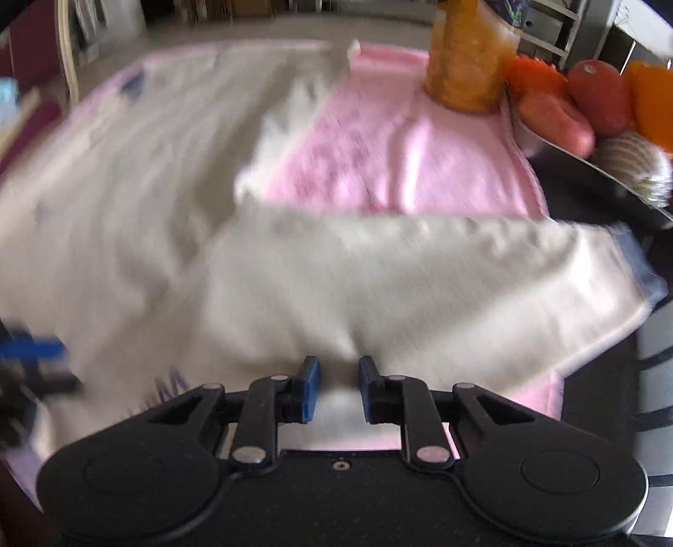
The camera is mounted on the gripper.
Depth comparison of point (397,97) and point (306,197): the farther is point (397,97).
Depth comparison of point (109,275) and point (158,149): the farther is point (158,149).
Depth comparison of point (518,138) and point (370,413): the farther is point (518,138).
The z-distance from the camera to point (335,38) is 50 inches.
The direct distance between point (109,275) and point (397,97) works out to 13 inches.
